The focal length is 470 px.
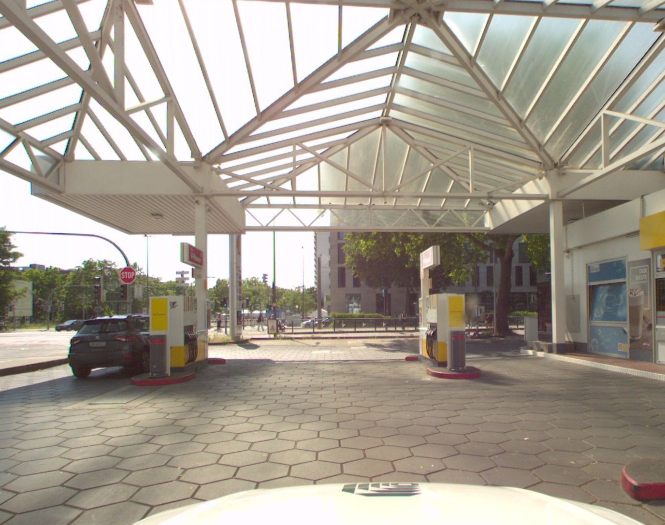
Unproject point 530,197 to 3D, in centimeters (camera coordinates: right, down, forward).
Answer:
(629, -200, 1453)

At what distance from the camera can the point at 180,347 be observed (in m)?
11.5

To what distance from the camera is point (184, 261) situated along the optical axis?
12.6 m

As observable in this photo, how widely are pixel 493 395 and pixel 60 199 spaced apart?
44.5 ft

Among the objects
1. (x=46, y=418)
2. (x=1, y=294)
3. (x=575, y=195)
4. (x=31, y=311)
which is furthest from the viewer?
(x=31, y=311)

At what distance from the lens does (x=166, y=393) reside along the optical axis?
871 centimetres

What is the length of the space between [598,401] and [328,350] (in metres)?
12.2

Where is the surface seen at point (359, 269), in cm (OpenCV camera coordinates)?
(388, 99, 6283)

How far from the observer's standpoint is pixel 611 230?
12635 millimetres

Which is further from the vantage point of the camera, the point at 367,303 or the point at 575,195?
the point at 367,303

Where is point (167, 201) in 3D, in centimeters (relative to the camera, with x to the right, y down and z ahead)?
(-498, -179, 1512)

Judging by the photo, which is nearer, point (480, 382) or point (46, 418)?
point (46, 418)

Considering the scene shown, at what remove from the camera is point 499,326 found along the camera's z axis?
30095mm

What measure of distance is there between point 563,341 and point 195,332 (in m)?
10.9

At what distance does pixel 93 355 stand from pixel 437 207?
13914 millimetres

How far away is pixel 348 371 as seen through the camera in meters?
11.6

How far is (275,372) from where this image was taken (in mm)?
11703

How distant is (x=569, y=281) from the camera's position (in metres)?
15.2

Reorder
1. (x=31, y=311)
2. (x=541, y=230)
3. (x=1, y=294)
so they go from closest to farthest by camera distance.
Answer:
(x=541, y=230)
(x=1, y=294)
(x=31, y=311)

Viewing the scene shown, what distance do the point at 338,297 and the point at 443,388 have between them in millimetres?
68860

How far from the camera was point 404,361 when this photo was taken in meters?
14.0

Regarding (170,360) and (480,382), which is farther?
(170,360)

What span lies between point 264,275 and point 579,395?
2049 inches
